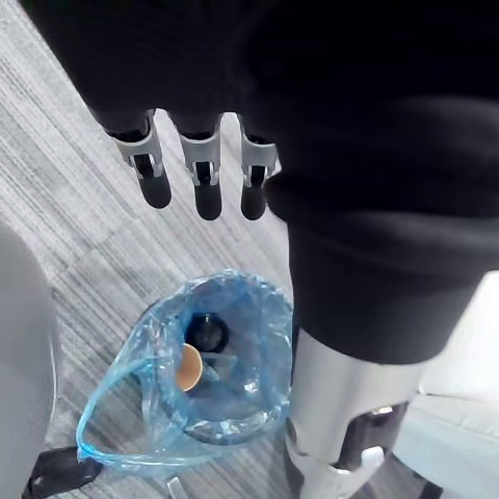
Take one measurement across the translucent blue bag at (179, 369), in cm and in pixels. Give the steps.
True span: about 20.0 cm
Opposite edges: (152, 306), (217, 454)
Apparent span = sqrt((217 - 152)^2 + (454 - 306)^2) = 162 px
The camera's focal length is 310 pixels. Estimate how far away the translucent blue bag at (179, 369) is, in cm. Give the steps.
Distance from the camera = focal length * true span / apparent span = 310 * 20.0 / 162 = 38.3 cm
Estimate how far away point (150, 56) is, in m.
0.067
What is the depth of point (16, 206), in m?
0.499
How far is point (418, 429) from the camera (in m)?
0.533
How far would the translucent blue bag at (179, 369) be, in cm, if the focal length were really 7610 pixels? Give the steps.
Distance from the camera = focal length * true span / apparent span = 7610 * 20.0 / 162 = 939.5 cm
